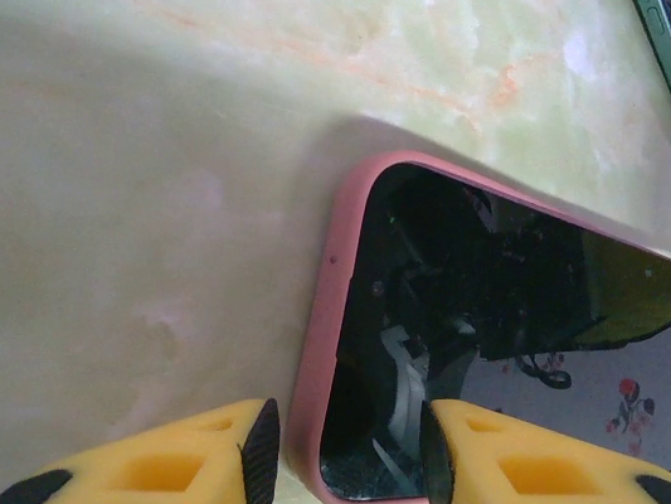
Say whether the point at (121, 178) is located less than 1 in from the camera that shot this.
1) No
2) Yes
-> 1)
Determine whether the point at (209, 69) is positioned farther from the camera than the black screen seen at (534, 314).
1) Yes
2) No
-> 2)
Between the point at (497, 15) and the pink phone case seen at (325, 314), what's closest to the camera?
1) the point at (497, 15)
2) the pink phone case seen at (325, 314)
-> 2)
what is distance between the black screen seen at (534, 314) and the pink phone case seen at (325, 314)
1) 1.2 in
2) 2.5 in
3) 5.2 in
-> 2)
